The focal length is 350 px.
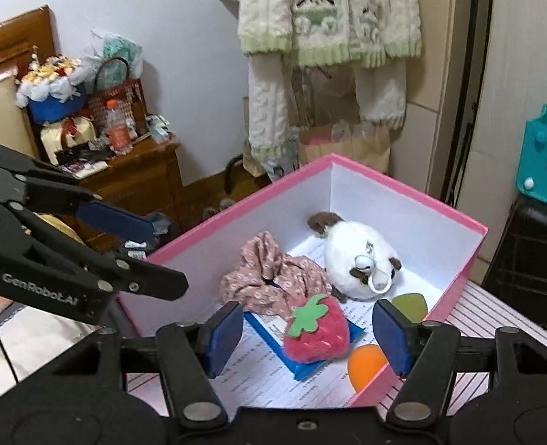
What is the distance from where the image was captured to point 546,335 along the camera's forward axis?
12.11 inches

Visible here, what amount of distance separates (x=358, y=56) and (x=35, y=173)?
943mm

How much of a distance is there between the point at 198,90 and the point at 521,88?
1234 millimetres

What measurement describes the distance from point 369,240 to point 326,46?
711 millimetres

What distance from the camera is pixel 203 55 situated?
1.37m

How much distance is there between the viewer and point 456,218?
32.0cm

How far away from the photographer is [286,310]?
13.30 inches

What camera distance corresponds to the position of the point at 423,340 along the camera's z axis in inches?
3.70

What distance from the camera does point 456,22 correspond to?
91.0 centimetres

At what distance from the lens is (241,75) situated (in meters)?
1.52

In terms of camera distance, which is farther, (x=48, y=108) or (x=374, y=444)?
(x=48, y=108)

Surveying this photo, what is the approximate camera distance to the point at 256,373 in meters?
0.32

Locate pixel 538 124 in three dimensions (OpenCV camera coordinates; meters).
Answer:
(0.594, -0.230, 0.619)

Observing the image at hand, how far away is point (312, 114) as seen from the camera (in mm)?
1525

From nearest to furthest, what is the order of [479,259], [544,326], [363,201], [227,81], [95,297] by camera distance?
[95,297] < [363,201] < [544,326] < [479,259] < [227,81]

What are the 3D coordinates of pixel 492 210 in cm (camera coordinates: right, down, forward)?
(70.2, -4.3, 99.0)

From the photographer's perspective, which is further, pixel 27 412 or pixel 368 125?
pixel 368 125

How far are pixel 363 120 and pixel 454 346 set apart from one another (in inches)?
49.46

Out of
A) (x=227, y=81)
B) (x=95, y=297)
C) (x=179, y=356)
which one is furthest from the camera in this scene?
(x=227, y=81)

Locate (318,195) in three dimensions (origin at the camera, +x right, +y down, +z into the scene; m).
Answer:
(0.055, -0.033, 0.435)

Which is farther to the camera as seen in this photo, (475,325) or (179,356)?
(475,325)

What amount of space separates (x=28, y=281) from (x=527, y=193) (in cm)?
95.2

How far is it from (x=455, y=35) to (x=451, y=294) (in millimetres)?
1041
